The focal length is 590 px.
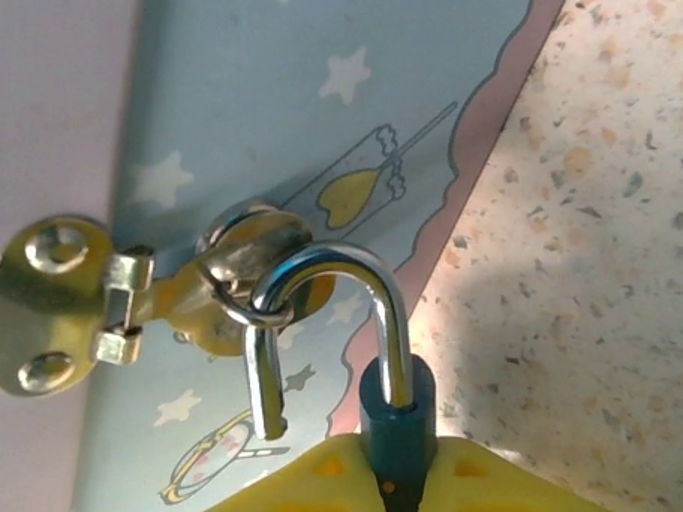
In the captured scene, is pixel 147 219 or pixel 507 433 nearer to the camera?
pixel 147 219

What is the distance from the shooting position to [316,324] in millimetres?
95

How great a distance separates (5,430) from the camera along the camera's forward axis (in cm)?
7.2

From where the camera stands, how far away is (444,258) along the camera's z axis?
0.104m

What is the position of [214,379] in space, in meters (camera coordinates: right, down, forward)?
(-0.019, 0.018, 0.089)

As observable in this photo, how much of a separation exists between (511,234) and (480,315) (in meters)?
0.016

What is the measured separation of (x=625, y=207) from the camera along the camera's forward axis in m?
0.077

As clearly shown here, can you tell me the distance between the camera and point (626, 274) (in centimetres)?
7.8

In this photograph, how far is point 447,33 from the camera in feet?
0.238

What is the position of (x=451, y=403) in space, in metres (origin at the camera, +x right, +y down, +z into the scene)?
(0.020, 0.027, 0.107)

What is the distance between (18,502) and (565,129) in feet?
0.299

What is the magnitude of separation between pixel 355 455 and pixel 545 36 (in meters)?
0.067

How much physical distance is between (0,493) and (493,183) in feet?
0.268

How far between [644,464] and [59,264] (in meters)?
0.079

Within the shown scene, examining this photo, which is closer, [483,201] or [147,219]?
[147,219]

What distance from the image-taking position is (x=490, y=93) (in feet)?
0.277

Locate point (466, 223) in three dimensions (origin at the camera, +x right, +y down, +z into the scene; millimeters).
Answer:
(22, -6, 99)

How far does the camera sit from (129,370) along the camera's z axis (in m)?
0.078

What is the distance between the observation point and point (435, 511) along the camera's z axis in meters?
0.068

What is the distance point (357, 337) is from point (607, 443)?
4.5cm

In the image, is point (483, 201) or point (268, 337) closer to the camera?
point (268, 337)
